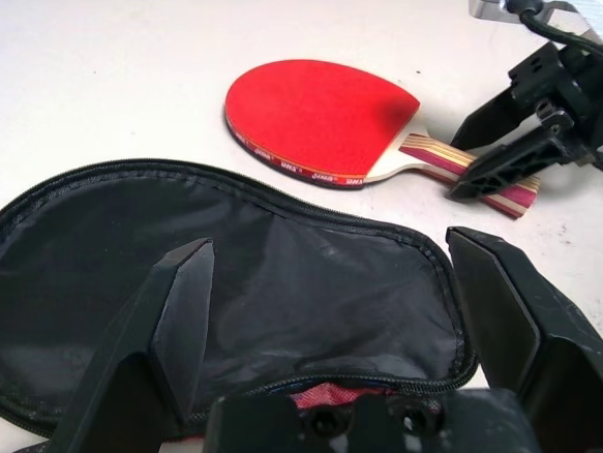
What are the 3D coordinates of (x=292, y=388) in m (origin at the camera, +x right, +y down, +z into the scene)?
(-0.004, 0.075, 0.189)

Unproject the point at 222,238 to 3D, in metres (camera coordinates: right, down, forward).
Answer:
(-0.047, 0.007, 0.244)

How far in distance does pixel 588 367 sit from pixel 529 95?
24.9cm

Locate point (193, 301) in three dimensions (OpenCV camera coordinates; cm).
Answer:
(-2.7, 1.9, 10.3)

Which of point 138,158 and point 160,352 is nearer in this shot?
point 160,352

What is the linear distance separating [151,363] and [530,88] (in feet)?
0.935

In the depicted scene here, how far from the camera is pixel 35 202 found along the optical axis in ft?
0.787

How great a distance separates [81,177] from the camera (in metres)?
0.256

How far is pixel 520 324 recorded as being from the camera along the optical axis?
0.081 metres

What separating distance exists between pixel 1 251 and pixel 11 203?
33 millimetres

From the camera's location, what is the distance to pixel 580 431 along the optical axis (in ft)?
0.227

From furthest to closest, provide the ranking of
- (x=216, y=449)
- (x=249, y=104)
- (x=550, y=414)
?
(x=249, y=104)
(x=550, y=414)
(x=216, y=449)

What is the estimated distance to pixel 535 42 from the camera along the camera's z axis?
1.675 feet

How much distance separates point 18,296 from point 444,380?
0.219 metres

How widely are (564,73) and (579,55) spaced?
0.014 metres

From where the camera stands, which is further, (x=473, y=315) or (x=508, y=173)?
(x=508, y=173)

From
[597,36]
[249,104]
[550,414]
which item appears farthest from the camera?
[249,104]

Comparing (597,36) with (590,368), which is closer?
(590,368)

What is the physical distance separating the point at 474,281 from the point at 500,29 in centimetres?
53.7

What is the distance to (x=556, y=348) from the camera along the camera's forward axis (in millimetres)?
73

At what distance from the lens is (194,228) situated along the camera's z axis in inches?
9.77

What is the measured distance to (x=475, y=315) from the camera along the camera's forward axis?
0.103m

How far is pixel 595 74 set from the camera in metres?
0.249
